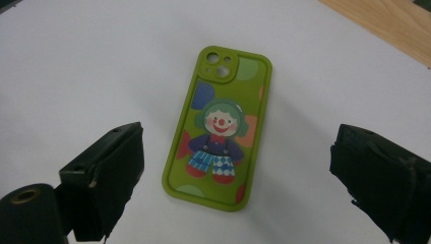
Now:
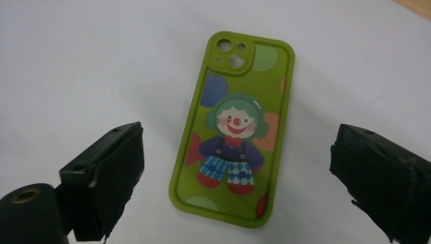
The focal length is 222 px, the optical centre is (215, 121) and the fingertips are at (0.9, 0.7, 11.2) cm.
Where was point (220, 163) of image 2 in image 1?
[206, 157]
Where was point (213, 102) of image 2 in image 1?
[202, 105]
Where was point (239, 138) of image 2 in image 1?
[223, 136]
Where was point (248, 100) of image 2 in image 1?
[232, 104]
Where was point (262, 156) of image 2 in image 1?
[242, 151]
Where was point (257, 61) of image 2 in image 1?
[240, 71]
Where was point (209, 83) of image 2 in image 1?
[199, 90]
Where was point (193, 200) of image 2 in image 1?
[183, 188]
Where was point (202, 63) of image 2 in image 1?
[194, 72]
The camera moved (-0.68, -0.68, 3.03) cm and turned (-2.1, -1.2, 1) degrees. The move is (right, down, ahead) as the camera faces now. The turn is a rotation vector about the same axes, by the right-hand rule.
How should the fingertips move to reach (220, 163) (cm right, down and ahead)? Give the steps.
In image 1: (206, 157)
Lens distortion: small
Corrected for the turn = (206, 157) rotated by (2.1, 1.2, -1) degrees = (211, 149)
Shift in y = 149 − 163 = -14 px
Pixels from centre = 149 − 121 = 28 px
Depth = (focal length × move down − pixels from centre × move ahead) / shift = (222 × (-0.68) − 28 × 3.03) / (-14) = (-150.96 − 84.84) / (-14) = -235.8 / (-14) = 16.8 cm
Right of the camera = (x − centre x) × depth / focal length = (220 − 215) × 16.8 / 222 = 0.4 cm
Down from the camera = (y − centre y) × depth / focal length = (163 − 121) × 16.8 / 222 = 3.2 cm
Offset = (right, down, depth) − fingertips = (0.4, 3.2, 16.8) − (0.9, 0.7, 11.2) = (-0.5, 2.5, 5.6) cm
If I closed now, would that point be between the fingertips? no
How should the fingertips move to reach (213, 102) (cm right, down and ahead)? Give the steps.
In image 1: (202, 105)
Lens distortion: small
Corrected for the turn = (202, 105) rotated by (2.1, 1.2, -1) degrees = (206, 97)
Shift in x = 206 − 213 = -7 px, too small to triangulate
Depth by eye ≈ 17.6 cm
Right of the camera = (x − centre x) × depth / focal length = (213 − 215) × 17.6 / 222 = -0.2 cm
Down from the camera = (y − centre y) × depth / focal length = (102 − 121) × 17.6 / 222 = -1.5 cm
Offset = (right, down, depth) − fingertips = (-0.2, -1.5, 17.6) − (0.9, 0.7, 11.2) = (-1.1, -2.2, 6.4) cm
If I closed now, would that point be between the fingertips? no
